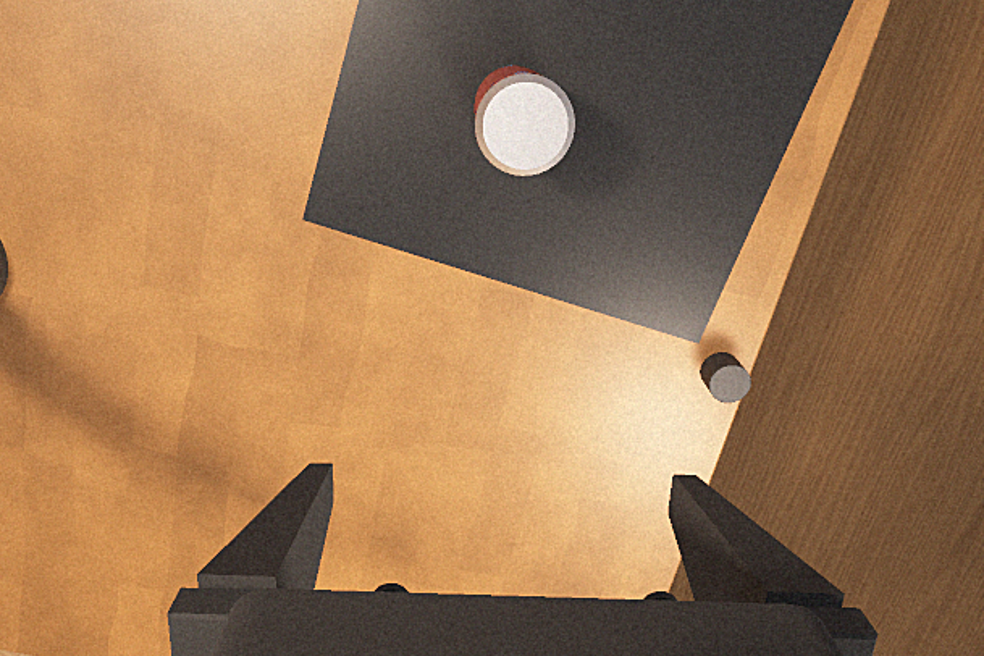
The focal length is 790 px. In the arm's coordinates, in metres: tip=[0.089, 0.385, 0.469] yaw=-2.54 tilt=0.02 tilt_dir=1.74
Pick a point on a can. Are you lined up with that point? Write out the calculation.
Can: at (522, 120)
Where the gripper would land: (480, 161)
Offset right in the picture ≈ 0.019 m
Offset up in the picture ≈ 0.042 m
Picture right, in the arm's axes = (cos(yaw), sin(yaw)) = (cos(-2.54), sin(-2.54)) = (-0.824, -0.566)
Picture up, in the arm's axes = (-sin(yaw), cos(yaw)) = (0.566, -0.824)
Move = offset right · picture right + offset up · picture up = 0.019 · (-0.824, -0.566) + 0.042 · (0.566, -0.824) = (0.008, -0.045) m
New position = tip + move = (0.089, 0.385) + (0.008, -0.045) = (0.097, 0.340) m
Length of the move = √(0.008² + (-0.045)²) = 0.046 m
Lined up (within 0.02 m)? 0.046 ≥ 0.02, so no
